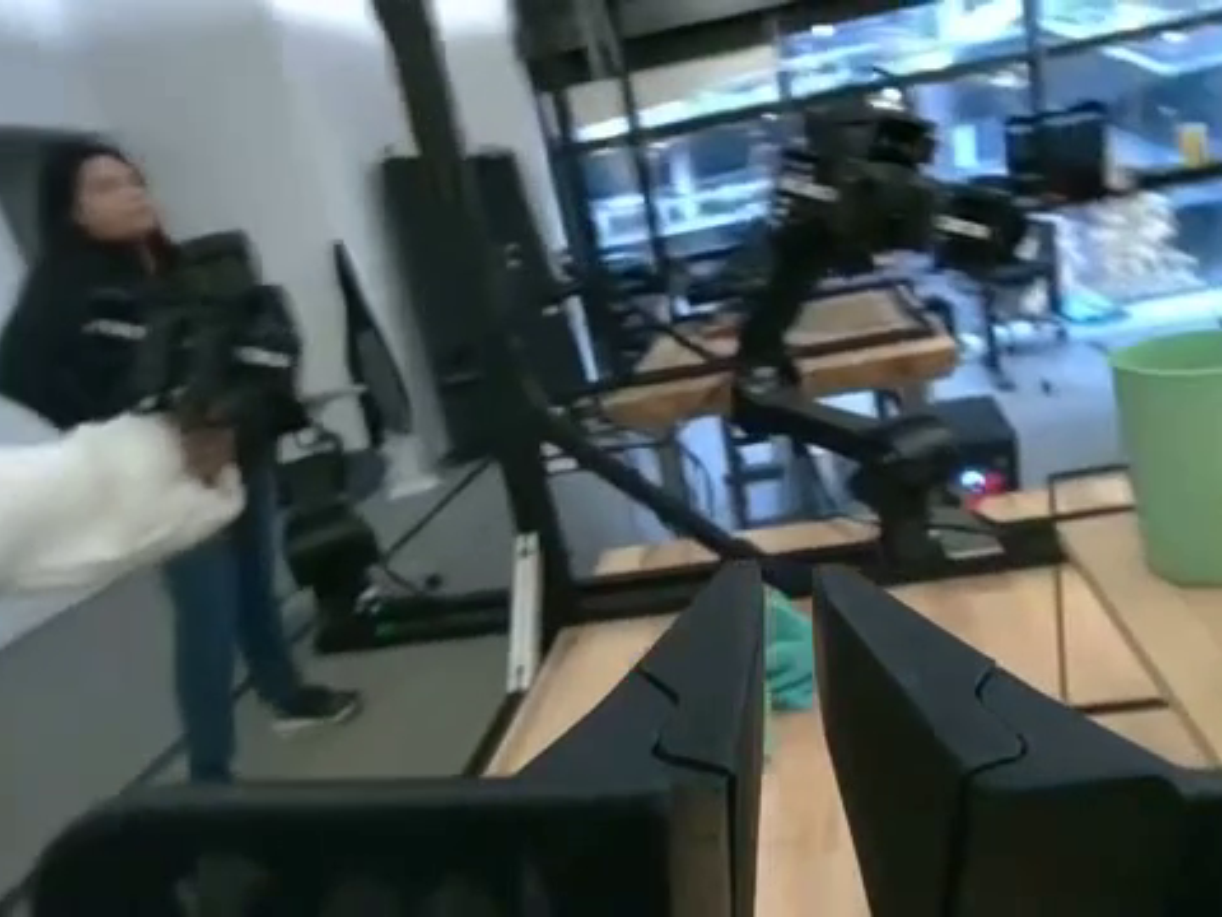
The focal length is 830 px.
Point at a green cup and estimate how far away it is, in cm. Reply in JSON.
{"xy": [1202, 380], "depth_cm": 39.3}
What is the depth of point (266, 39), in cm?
349.9
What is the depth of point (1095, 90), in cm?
423.3
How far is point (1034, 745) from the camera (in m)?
0.063
